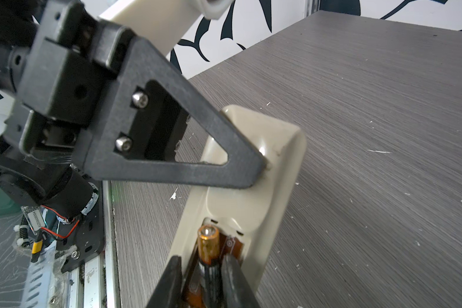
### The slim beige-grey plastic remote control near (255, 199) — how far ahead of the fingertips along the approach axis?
1.3cm

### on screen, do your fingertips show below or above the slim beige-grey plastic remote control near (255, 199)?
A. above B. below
B.

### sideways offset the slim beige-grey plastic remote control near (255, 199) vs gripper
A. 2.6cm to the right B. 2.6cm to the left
A.

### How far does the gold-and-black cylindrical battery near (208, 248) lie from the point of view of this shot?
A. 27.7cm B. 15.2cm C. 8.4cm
C.

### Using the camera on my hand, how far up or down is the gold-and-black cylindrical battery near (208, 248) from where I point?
1.5cm up

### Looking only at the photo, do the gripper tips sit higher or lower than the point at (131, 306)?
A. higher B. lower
A.

